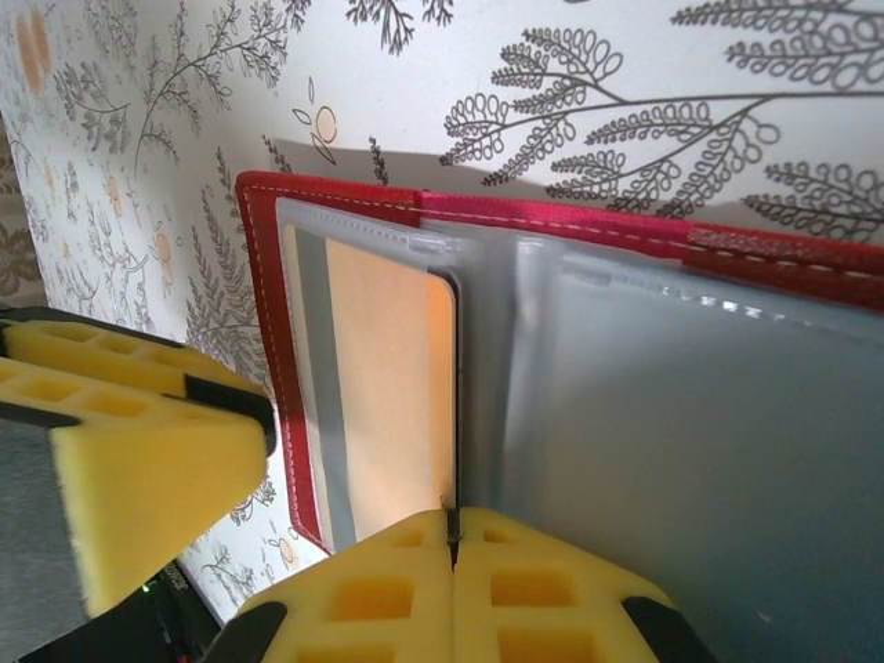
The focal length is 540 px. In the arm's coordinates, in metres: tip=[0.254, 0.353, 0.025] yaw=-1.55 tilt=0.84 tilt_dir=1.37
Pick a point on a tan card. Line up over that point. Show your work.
Tan card: at (387, 387)
Where the gripper would land: (486, 515)
Error right in the picture ≈ -0.022 m
Error up in the picture ≈ 0.021 m
Picture right, in the arm's axes = (cos(yaw), sin(yaw)) = (cos(-1.55), sin(-1.55)) = (0.021, -1.000)
Picture up, in the arm's axes = (-sin(yaw), cos(yaw)) = (1.000, 0.021)
Move = error right × picture right + error up × picture up = -0.022 × (0.021, -1.000) + 0.021 × (1.000, 0.021) = (0.021, 0.022) m
Target = tip + move = (0.254, 0.353) + (0.021, 0.022) = (0.275, 0.375) m
Length of the move = √(0.021² + 0.022²) = 0.030 m
Lined up before moving (within 0.02 m)? 0.030 ≥ 0.02, so no
